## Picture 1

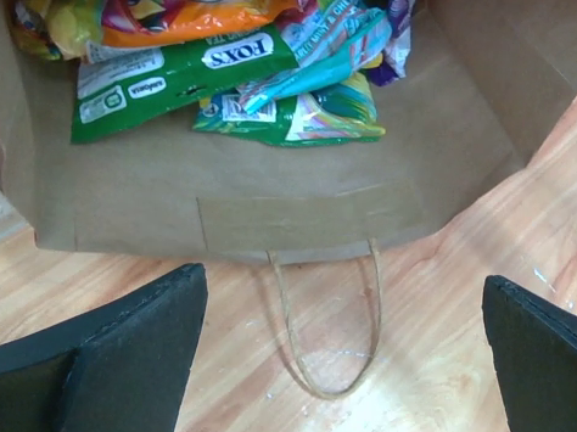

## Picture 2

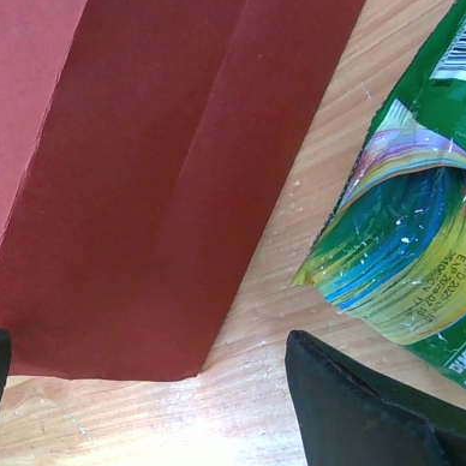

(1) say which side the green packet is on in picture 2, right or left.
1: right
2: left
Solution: 1
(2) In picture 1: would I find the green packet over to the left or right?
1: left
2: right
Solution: 1
